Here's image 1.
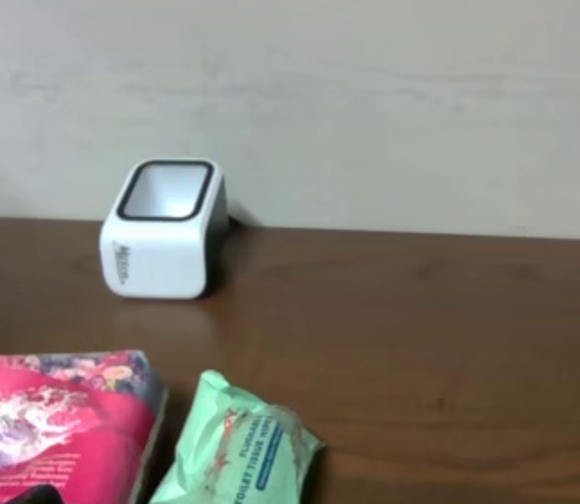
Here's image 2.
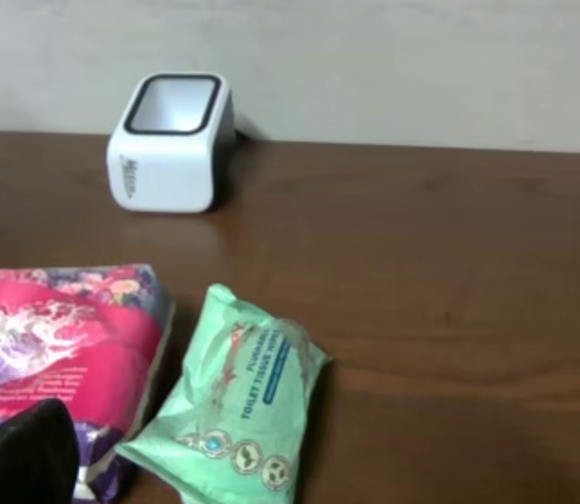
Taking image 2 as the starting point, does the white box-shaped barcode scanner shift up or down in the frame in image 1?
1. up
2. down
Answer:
2
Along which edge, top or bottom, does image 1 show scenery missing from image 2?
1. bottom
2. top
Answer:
2
